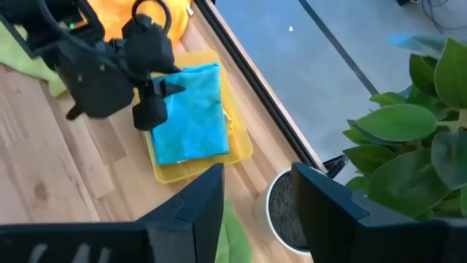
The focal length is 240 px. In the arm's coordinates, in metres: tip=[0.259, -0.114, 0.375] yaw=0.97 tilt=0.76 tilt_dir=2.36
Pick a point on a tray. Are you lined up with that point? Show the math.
Tray: pixel (241, 149)
Where the gripper would land, going straight down: (208, 216)
Offset right in the picture ≈ 0.064 m
Offset up in the picture ≈ 0.140 m
Picture right, in the arm's axes = (cos(yaw), sin(yaw)) = (cos(0.97), sin(0.97)) = (0.565, 0.825)
Picture up, in the arm's axes = (-sin(yaw), cos(yaw)) = (-0.825, 0.565)
Move = offset right × picture right + offset up × picture up = 0.064 × (0.565, 0.825) + 0.140 × (-0.825, 0.565) = (-0.079, 0.132) m
Target = tip + move = (0.259, -0.114) + (-0.079, 0.132) = (0.180, 0.018) m
Length of the move = √((-0.079)² + 0.132²) = 0.154 m
Lined up (within 0.02 m)? 0.154 ≥ 0.02, so no
